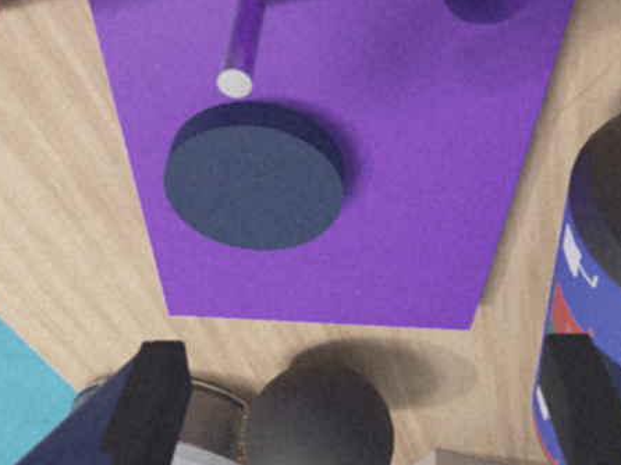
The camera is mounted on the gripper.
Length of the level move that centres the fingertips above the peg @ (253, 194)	1.4 inches
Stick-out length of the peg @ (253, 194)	0.4 inches
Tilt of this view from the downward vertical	50°
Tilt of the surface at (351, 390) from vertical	15°
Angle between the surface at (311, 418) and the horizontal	77°
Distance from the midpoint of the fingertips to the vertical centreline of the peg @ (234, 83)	1.5 inches
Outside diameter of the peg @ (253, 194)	1.8 inches
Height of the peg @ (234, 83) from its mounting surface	1.2 inches
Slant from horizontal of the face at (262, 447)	64°
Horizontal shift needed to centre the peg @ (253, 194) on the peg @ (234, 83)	2.0 inches
